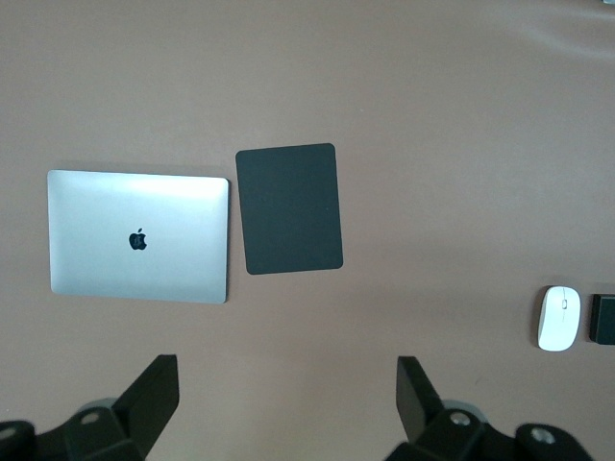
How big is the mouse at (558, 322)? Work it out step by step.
Real size ≈ 11.0 cm
Edges: (554, 350), (564, 287)
Apparent size = √((564 - 554)² + (350 - 287)²) = 64 px
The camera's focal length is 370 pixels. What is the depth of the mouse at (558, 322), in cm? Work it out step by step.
Depth = focal length · real size / apparent size = 370 · 11.0 / 64 = 63.6 cm
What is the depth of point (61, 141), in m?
0.617
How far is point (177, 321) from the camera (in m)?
0.647
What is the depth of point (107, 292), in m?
0.637
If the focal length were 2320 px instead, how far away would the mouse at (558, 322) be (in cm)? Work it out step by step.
Depth = focal length · real size / apparent size = 2320 · 11.0 / 64 = 398.8 cm
